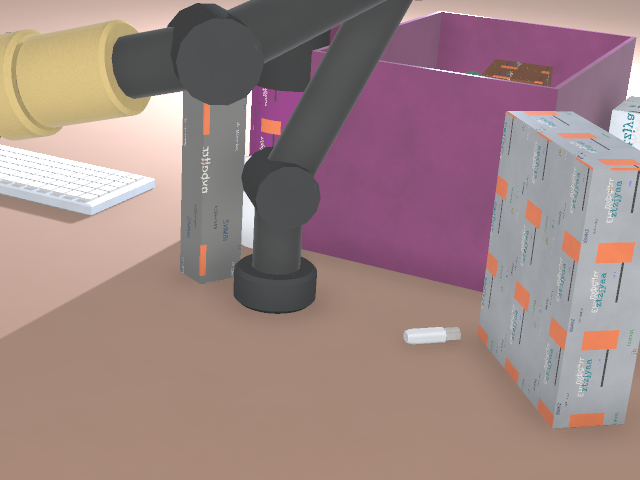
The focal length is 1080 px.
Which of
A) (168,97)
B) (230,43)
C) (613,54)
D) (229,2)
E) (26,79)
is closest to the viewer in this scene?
(230,43)

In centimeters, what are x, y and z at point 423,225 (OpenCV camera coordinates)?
(10.7, -1.5, 111.7)

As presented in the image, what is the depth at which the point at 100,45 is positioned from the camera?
2.541 feet

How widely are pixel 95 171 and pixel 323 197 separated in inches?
13.64

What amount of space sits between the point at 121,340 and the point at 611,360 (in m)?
0.419

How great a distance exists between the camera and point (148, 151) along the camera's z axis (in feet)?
4.952

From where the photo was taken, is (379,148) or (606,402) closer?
(606,402)

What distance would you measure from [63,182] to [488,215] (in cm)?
53.1

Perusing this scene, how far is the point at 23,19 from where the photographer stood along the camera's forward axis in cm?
242.1

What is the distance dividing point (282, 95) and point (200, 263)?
0.253 meters

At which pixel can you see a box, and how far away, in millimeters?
(565, 267), 827 millimeters

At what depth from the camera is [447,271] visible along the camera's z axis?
3.675 feet

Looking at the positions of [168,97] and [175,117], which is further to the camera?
[168,97]

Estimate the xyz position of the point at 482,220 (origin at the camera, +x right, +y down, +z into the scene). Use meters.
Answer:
(0.164, -0.020, 1.086)

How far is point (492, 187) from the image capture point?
1071 mm

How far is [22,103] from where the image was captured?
0.810 meters

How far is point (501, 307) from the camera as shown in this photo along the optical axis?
0.952 m

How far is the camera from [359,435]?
828 mm
